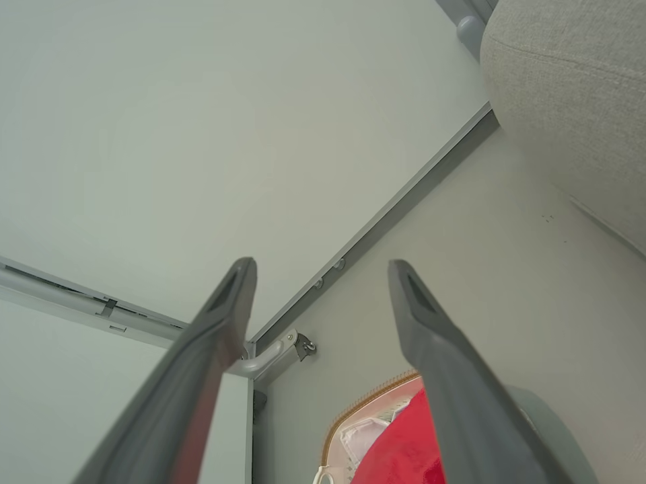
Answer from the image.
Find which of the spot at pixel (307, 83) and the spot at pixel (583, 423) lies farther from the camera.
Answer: the spot at pixel (307, 83)
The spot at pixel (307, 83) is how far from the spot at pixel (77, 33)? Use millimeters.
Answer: 377 millimeters
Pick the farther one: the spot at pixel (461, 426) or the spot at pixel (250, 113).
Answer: the spot at pixel (250, 113)
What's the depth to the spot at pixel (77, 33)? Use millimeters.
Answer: 487 millimeters
